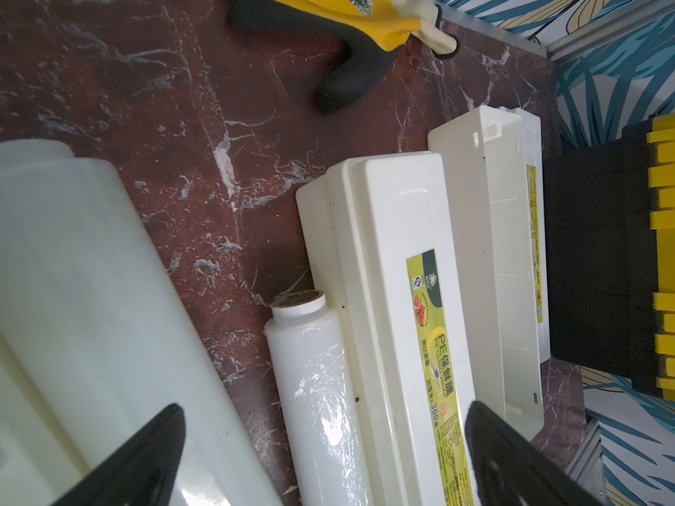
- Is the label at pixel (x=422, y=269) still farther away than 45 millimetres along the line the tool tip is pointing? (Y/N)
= Y
